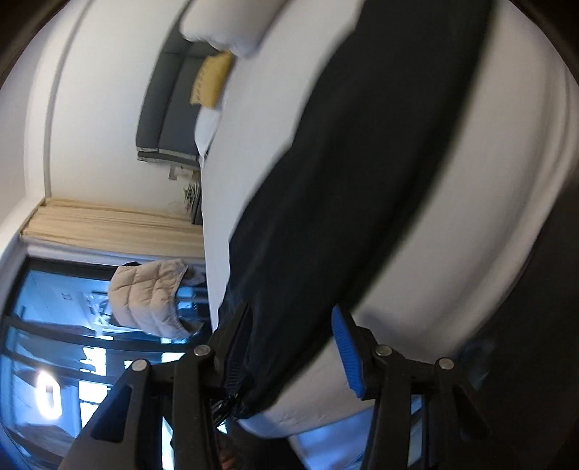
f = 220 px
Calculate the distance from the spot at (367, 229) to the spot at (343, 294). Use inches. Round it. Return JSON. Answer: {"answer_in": 2}
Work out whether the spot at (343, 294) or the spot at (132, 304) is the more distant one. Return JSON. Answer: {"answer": "spot at (132, 304)"}
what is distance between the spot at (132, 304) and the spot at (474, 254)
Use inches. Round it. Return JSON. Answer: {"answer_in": 60}
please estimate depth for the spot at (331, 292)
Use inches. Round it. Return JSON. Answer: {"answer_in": 6}
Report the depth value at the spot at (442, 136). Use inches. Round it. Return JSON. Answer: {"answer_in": 3}
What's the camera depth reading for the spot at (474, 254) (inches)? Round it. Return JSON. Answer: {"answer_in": 3}
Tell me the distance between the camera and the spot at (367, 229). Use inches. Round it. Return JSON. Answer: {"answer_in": 5}
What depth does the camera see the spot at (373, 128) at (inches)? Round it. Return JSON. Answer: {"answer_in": 5}
